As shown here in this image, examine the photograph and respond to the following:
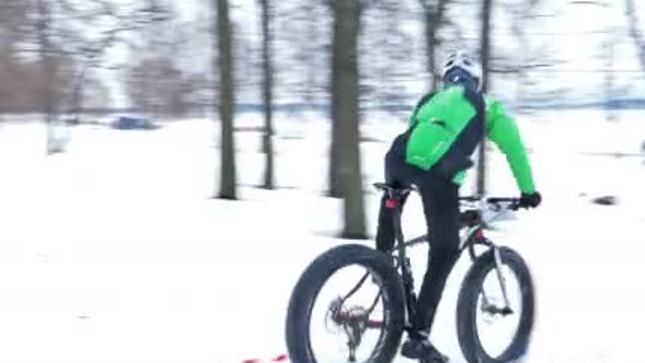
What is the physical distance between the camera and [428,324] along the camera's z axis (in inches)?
183

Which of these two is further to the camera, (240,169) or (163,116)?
(240,169)

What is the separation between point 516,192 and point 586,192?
103 inches

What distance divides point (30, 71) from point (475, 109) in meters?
18.1

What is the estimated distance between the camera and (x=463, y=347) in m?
4.71

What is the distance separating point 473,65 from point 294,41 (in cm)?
1531

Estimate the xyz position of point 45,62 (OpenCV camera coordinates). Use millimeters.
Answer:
(-4970, -2143, 15676)

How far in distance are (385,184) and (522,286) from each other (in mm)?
1111

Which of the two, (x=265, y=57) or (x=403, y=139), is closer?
(x=403, y=139)

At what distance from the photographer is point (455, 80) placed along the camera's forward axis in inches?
184

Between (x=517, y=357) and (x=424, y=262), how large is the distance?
781 mm

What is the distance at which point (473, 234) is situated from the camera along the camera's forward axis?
4879mm

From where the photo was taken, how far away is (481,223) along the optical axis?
16.0 feet

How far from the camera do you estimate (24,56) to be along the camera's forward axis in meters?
15.7

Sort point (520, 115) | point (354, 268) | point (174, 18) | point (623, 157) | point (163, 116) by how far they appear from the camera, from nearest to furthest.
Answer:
point (354, 268)
point (174, 18)
point (520, 115)
point (163, 116)
point (623, 157)

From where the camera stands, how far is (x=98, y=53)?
583 inches

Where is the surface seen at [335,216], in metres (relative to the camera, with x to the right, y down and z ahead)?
(0.20, 0.54, 13.39)

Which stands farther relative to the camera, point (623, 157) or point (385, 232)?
point (623, 157)

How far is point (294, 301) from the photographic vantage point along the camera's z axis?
4178 millimetres

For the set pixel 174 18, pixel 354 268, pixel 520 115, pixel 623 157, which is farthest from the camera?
pixel 623 157

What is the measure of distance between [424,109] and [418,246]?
30.7 inches

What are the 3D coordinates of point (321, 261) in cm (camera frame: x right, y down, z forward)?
(0, 39, 422)

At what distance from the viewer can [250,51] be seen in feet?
68.9
